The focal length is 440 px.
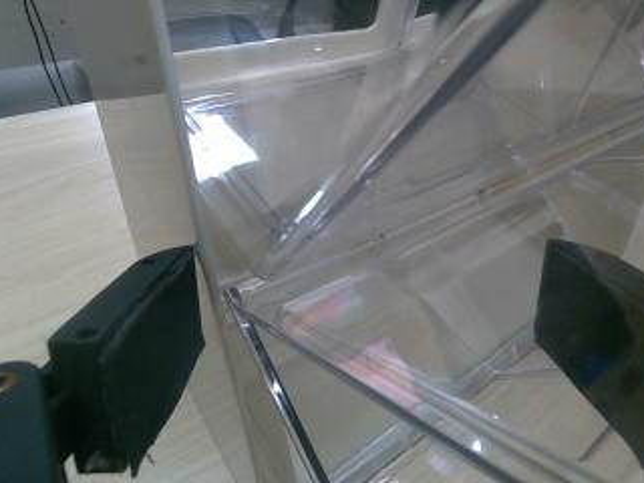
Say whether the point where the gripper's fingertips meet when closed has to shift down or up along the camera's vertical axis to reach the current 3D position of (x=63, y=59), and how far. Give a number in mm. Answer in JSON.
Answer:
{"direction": "up", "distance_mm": 592}

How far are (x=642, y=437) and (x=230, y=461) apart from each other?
0.158m

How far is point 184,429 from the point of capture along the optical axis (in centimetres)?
19.8

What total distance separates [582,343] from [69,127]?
0.395 meters

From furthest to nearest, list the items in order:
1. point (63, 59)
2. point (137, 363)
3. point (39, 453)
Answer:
point (63, 59) > point (137, 363) > point (39, 453)

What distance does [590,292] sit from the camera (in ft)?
0.258

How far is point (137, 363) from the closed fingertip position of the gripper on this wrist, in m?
0.060

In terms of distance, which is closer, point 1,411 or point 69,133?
point 1,411

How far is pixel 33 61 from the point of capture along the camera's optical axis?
1.347 metres

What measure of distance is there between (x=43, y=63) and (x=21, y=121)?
1273mm

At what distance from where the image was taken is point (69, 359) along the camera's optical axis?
0.062 m

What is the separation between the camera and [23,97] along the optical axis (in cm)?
138.1

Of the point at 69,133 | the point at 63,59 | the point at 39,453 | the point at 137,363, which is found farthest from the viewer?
the point at 63,59

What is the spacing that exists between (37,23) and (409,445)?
1.589m

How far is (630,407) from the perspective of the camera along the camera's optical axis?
0.070 m

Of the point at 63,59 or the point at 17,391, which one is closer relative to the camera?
the point at 17,391

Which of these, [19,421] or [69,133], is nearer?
[19,421]

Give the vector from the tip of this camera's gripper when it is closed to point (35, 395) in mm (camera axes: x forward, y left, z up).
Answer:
(-56, 48, -13)

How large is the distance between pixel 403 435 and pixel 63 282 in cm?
20.3

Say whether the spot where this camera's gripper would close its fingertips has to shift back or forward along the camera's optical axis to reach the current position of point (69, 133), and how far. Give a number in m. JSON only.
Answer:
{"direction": "forward", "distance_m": 0.240}

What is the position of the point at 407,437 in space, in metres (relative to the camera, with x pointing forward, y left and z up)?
(0.207, -0.041, -0.094)

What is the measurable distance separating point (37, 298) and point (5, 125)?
7.66 inches

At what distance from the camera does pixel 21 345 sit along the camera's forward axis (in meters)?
0.220

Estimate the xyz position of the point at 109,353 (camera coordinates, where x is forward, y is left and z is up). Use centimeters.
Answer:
(6.3, 3.1, -1.6)

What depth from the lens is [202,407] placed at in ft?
0.638

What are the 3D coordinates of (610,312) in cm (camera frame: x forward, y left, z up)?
(7.4, -5.0, -1.2)

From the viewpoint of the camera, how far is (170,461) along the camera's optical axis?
0.618 feet
